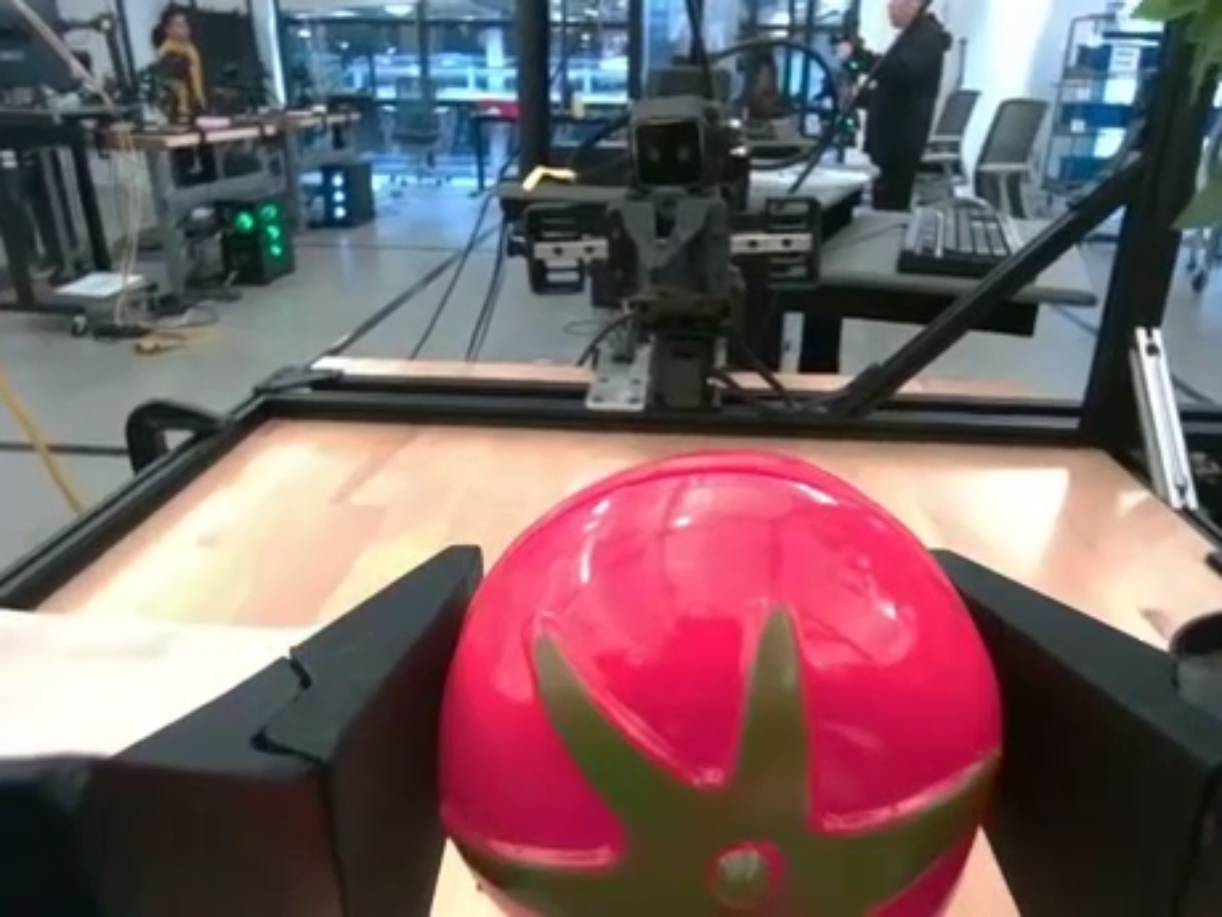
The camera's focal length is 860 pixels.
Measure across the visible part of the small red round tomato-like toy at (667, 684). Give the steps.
True size ≈ 4.9 cm
Endpoints: (450, 684), (994, 684)
Apparent size = 994 − 450 = 544 px
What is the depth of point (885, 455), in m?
0.694
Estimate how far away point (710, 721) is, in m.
0.065
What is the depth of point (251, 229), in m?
4.068
